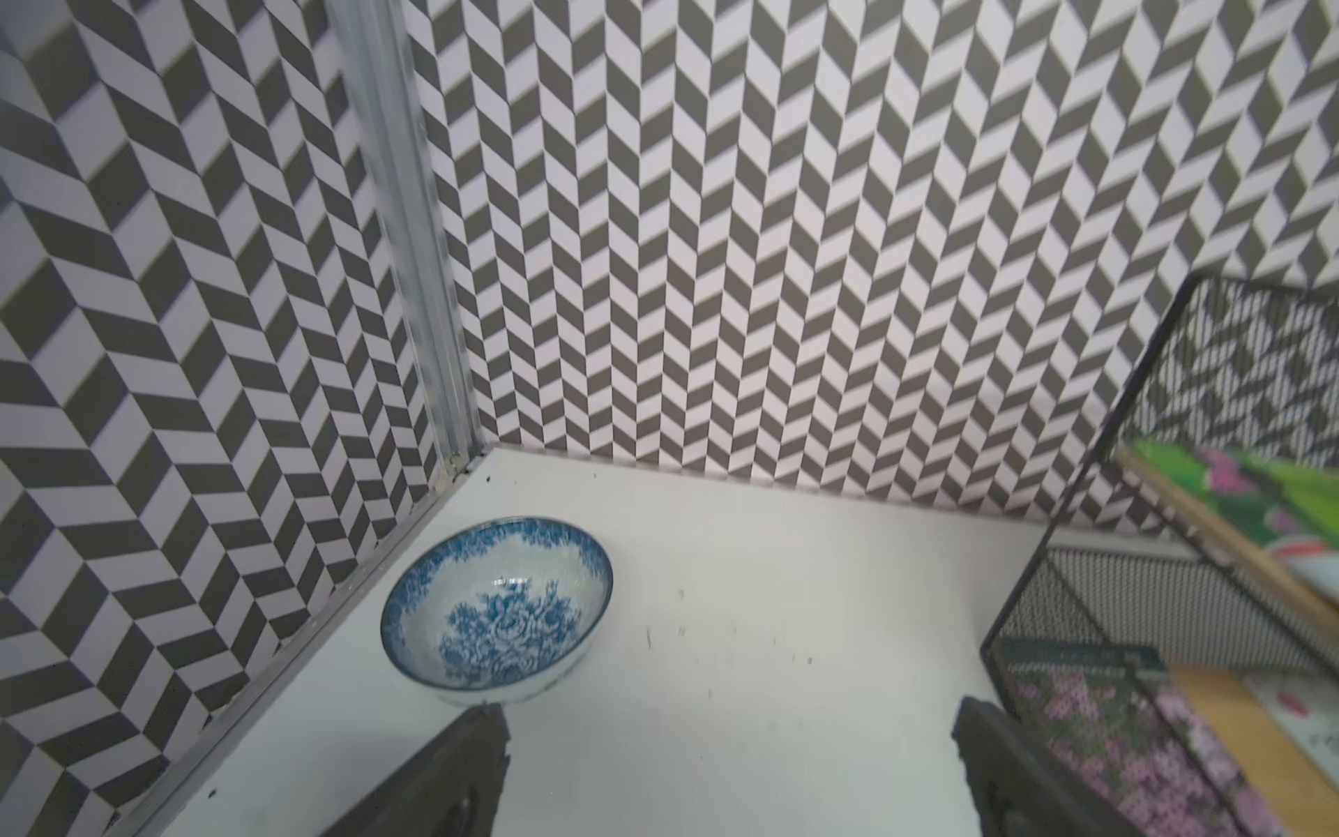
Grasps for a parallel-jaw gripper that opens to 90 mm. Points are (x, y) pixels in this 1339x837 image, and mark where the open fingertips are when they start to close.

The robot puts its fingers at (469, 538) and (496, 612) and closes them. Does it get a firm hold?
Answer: Yes

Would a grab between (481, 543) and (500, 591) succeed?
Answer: Yes

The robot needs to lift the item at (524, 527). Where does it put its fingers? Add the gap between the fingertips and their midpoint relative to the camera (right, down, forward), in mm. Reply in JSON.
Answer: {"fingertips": [[543, 601], [622, 561]], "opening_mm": 62, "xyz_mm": [-82, 92, 331]}

